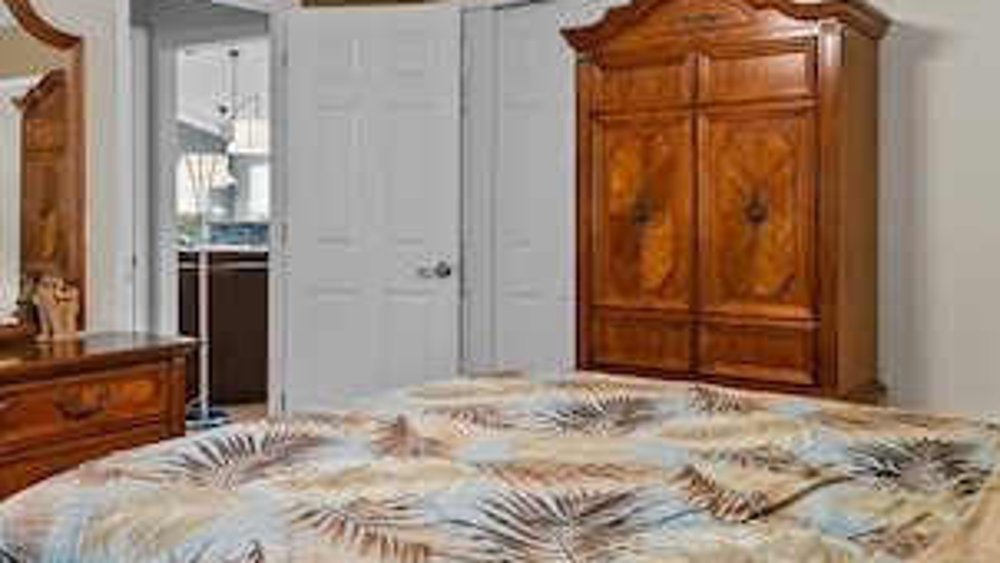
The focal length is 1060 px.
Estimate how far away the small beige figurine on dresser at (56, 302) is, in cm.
365.2
